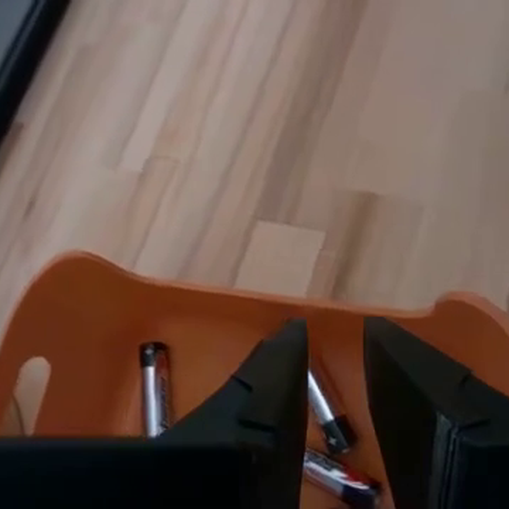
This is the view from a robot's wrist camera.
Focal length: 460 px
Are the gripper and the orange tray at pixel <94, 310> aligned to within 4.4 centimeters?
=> no
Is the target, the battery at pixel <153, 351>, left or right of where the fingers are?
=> Left, as far as I can tell.
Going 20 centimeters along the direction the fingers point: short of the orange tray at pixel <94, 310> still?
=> no
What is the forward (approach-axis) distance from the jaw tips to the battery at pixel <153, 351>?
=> 0.111 meters along the approach axis.
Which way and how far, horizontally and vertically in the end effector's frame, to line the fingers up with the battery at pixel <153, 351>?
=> In the end effector's frame, pointing the fingers straight at the battery at pixel <153, 351> calls for a shift of 0.080 meters to the left and 0.072 meters down.
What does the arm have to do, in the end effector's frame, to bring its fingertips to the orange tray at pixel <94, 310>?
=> The gripper should go 0.102 meters to the left, 0.041 meters down and 0.097 meters forward.
